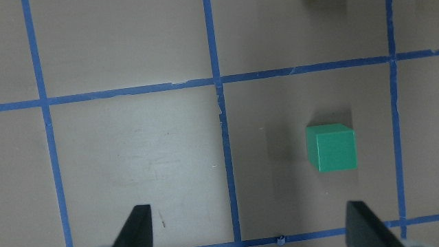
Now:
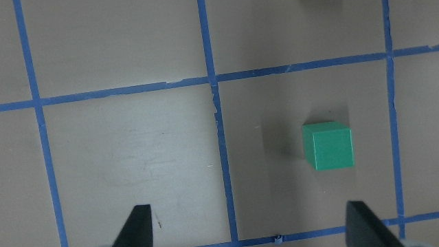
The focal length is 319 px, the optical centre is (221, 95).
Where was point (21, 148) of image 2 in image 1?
[27, 147]
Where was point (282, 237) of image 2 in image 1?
[285, 237]
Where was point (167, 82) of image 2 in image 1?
[172, 83]
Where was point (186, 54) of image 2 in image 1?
[192, 55]
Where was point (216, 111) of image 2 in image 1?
[220, 112]
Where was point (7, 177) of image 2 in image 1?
[13, 176]
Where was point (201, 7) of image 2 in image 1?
[207, 9]
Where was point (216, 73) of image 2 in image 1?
[221, 74]
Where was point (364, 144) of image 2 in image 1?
[367, 147]
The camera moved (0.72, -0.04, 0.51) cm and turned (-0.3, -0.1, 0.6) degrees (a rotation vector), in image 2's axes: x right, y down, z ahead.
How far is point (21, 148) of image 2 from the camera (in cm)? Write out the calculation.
Match in image 1: (27, 147)
Lens distortion: small
With the camera's turn undone = (27, 147) rotated by (0.3, 0.1, -0.6) degrees = (28, 147)
Shift in x = 28 − 21 = 7 px, too small to triangulate
Estimated depth ≈ 43.5 cm
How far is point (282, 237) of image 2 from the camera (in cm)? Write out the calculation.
Match in image 1: (285, 237)
Lens distortion: small
With the camera's turn undone = (285, 237) rotated by (0.3, 0.1, -0.6) degrees = (287, 234)
Shift in x = 287 − 282 = 5 px, too small to triangulate
Estimated depth ≈ 45.5 cm
